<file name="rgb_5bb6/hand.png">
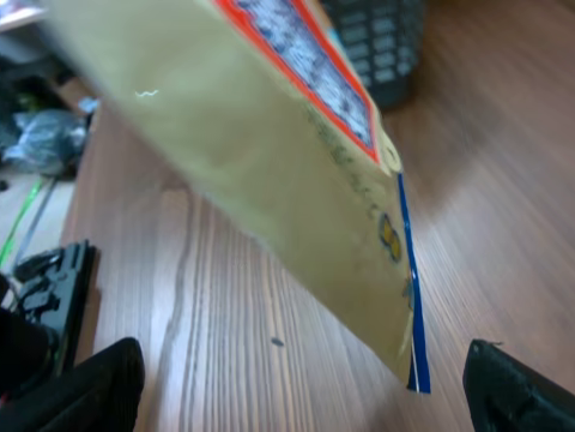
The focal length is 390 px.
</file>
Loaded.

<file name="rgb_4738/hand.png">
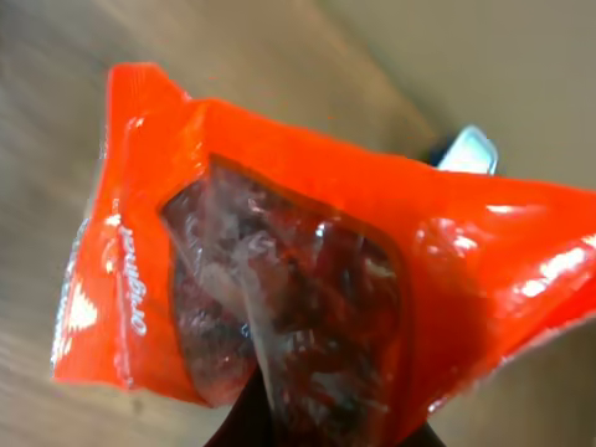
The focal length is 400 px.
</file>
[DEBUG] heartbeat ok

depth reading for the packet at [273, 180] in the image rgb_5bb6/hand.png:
105mm.
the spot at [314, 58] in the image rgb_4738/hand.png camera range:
527mm.
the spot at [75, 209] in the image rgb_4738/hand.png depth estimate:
392mm.
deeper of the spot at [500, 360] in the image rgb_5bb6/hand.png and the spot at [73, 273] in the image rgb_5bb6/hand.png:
The spot at [73, 273] in the image rgb_5bb6/hand.png.
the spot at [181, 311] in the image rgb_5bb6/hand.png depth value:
405mm.
